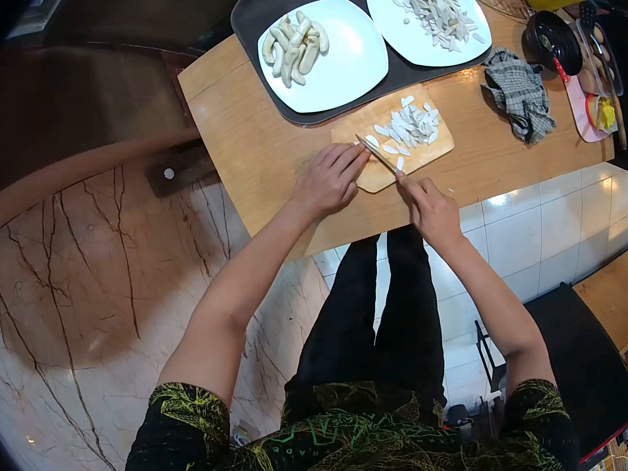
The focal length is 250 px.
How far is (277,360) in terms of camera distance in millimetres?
732

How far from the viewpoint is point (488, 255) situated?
1093 mm

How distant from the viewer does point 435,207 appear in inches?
15.00

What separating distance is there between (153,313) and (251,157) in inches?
15.12

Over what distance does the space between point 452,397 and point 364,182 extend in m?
2.170

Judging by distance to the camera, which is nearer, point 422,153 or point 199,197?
point 422,153

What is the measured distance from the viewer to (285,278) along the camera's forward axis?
99.6cm

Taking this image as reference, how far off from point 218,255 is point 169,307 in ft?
0.758

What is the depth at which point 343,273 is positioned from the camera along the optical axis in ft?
2.545

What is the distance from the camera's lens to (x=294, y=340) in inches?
34.32

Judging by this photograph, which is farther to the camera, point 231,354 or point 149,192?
point 149,192

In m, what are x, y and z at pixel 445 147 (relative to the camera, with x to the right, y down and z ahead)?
(0.242, -0.169, 0.406)

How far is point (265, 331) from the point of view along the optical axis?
751 mm

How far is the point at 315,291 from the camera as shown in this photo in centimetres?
119.2

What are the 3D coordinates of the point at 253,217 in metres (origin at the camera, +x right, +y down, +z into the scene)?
(-0.137, -0.041, 0.560)

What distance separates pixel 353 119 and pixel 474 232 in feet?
3.387

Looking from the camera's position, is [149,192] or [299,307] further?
[299,307]

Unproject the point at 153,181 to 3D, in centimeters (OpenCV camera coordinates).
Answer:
(-38.7, -13.1, 50.6)

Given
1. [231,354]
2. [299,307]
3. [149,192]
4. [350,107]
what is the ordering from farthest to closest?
[299,307] → [149,192] → [350,107] → [231,354]

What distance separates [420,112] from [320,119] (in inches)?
7.08

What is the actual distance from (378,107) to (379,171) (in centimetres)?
12.2

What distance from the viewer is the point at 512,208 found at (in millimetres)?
963

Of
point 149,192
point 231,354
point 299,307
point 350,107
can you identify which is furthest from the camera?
point 299,307
